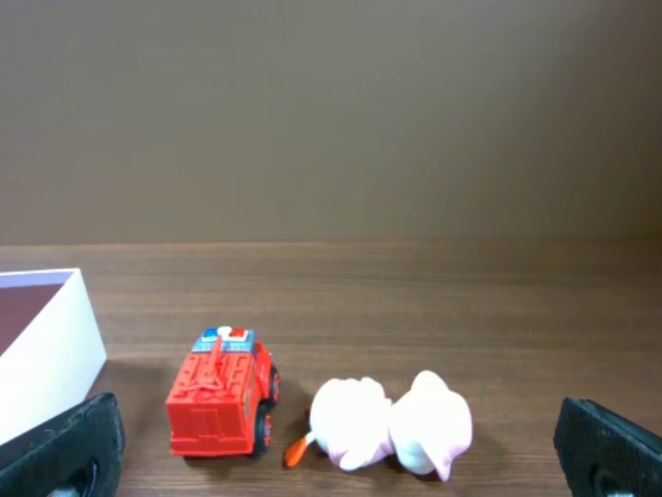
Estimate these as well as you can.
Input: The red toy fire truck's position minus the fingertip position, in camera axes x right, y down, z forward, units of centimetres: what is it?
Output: (-7.7, 5.2, 17.7)
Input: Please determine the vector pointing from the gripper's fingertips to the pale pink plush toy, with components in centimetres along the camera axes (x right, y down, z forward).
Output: (2.8, 7.7, 19.7)
